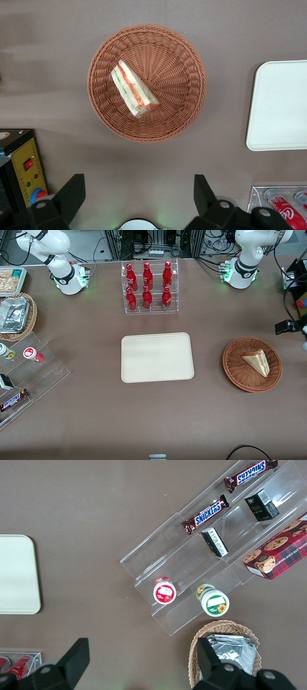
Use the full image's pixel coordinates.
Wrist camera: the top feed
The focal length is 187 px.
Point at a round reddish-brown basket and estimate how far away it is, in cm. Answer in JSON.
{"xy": [181, 110], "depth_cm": 51.3}
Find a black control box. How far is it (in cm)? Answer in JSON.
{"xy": [23, 168], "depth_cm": 51.1}
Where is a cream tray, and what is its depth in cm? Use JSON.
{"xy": [283, 106], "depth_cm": 52.8}
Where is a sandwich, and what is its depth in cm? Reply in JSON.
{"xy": [133, 88], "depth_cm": 41.7}
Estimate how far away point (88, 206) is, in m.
0.66
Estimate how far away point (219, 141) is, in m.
0.57
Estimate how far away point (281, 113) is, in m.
0.54
